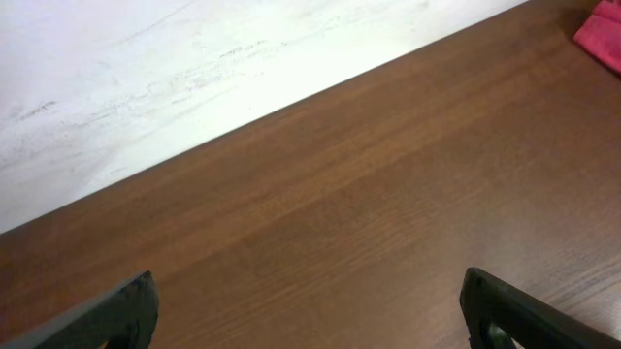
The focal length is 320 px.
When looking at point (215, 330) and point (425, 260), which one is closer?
point (215, 330)

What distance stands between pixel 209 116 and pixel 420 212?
305 mm

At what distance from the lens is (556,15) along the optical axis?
54.2 cm

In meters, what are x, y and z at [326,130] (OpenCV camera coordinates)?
(0.022, -0.066, 0.461)

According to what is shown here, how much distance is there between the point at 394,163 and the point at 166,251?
327 millimetres

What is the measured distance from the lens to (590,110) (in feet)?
1.569

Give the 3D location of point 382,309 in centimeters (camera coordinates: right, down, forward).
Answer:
(8.7, 16.4, 38.1)

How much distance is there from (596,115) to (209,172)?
0.584m

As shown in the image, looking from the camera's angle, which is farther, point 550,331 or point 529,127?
point 529,127

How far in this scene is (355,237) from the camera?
410mm

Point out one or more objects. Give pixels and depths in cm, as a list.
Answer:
- white wall (147, 78): 30.1 cm

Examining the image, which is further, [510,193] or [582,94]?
[582,94]

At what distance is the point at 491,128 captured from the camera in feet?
1.528

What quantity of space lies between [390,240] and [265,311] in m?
0.180

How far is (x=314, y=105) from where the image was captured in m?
0.475

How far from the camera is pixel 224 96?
0.382 meters

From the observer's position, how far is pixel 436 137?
18.10 inches

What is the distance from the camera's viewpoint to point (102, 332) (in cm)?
7.1
